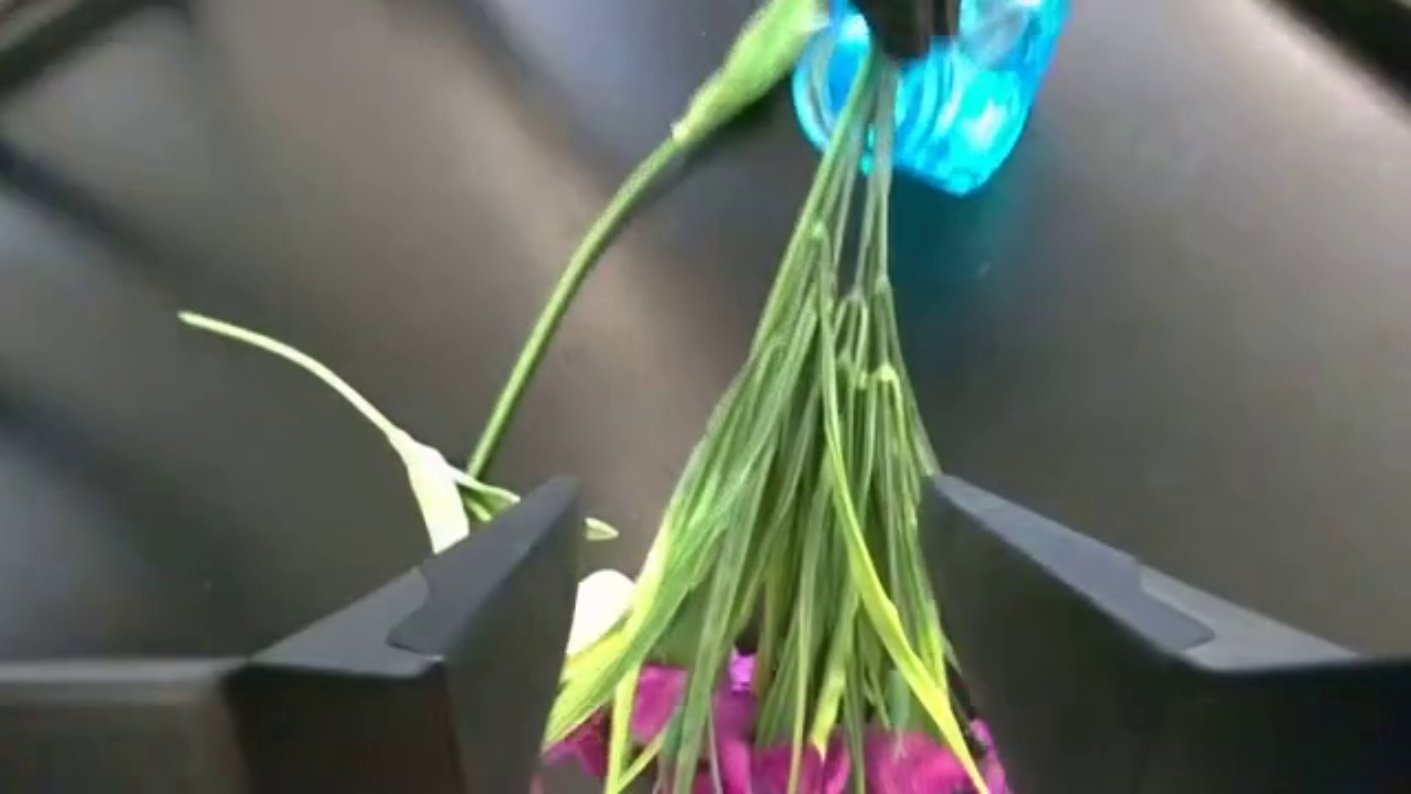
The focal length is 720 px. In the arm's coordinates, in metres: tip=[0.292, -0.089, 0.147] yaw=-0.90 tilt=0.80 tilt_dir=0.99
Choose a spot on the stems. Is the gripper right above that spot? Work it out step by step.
Stems: pixel (816, 486)
Where the gripper would land: (867, 608)
Error right in the image ≈ -0.004 m
Error up in the image ≈ 0.025 m
Image right, in the arm's axes = (cos(yaw), sin(yaw)) = (cos(-0.90), sin(-0.90)) = (0.622, -0.783)
Image up, in the arm's axes = (-sin(yaw), cos(yaw)) = (0.783, 0.622)
Move = error right × image right + error up × image up = -0.004 × (0.622, -0.783) + 0.025 × (0.783, 0.622) = (0.017, 0.019) m
Target = tip + move = (0.292, -0.089) + (0.017, 0.019) = (0.309, -0.070) m
Length of the move = √(0.017² + 0.019²) = 0.025 m
Lined up (within 0.02 m)? 0.025 ≥ 0.02, so no
